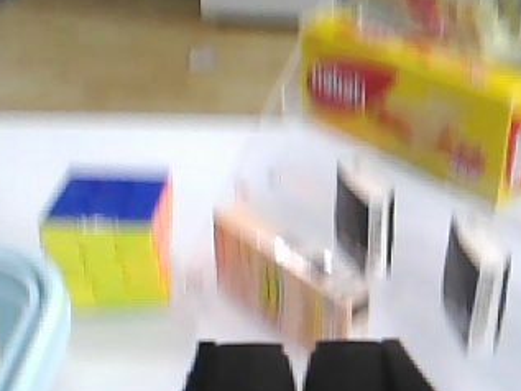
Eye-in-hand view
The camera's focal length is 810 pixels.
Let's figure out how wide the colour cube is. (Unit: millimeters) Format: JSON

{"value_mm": 96}

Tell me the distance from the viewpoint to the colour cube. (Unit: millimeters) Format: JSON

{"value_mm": 624}

